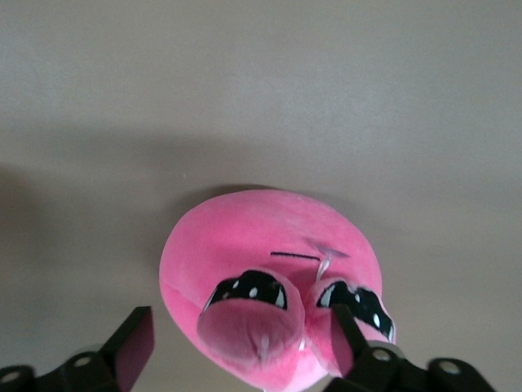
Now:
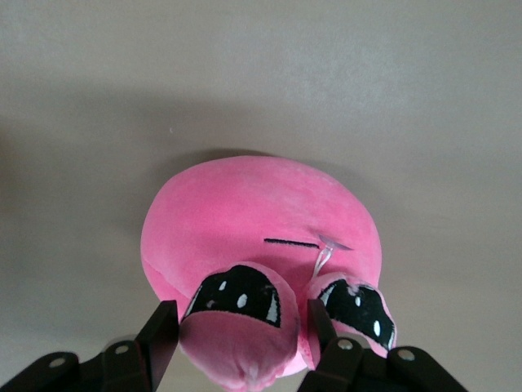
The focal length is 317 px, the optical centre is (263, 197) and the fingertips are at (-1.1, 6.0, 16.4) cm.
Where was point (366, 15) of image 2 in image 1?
[354, 72]
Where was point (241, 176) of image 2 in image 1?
[249, 203]
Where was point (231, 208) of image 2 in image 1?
[241, 228]
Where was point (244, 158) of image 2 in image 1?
[251, 191]
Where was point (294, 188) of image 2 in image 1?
[296, 212]
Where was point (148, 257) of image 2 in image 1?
[166, 278]
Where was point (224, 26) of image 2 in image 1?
[231, 85]
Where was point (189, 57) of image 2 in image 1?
[200, 111]
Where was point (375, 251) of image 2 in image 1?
[372, 265]
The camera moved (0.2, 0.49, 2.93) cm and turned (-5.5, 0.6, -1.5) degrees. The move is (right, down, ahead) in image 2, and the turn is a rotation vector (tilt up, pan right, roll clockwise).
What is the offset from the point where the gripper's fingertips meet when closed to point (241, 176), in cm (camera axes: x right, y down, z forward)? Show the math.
Match in image 1: (249, 203)
Lens distortion: small
Without the rotation = (249, 203) rotated by (5.5, -0.6, 1.5) degrees = (246, 172)
Parallax in x = 246 − 241 = 5 px, too small to triangulate
Estimated depth ≈ 22.7 cm
Right of the camera = (x − centre x) × depth ÷ focal length = (241 − 263) × 22.7 ÷ 317 = -1.6 cm
Down from the camera = (y − centre y) × depth ÷ focal length = (176 − 197) × 22.7 ÷ 317 = -1.5 cm
From the fingertips = (right, down, depth) − fingertips = (-1.6, -1.5, 22.7) − (-1.1, 6.0, 16.4) = (-0.5, -7.5, 6.3) cm
Between the fingers? no
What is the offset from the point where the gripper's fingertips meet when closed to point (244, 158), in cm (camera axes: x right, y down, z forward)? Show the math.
Match in image 1: (251, 191)
Lens distortion: small
Without the rotation = (251, 191) rotated by (5.5, -0.6, 1.5) degrees = (248, 160)
Parallax in x = 248 − 244 = 4 px, too small to triangulate
Estimated depth ≈ 25.8 cm
Right of the camera = (x − centre x) × depth ÷ focal length = (244 − 263) × 25.8 ÷ 317 = -1.5 cm
Down from the camera = (y − centre y) × depth ÷ focal length = (158 − 197) × 25.8 ÷ 317 = -3.2 cm
From the fingertips = (right, down, depth) − fingertips = (-1.5, -3.2, 25.8) − (-1.1, 6.0, 16.4) = (-0.4, -9.2, 9.4) cm
Between the fingers? no
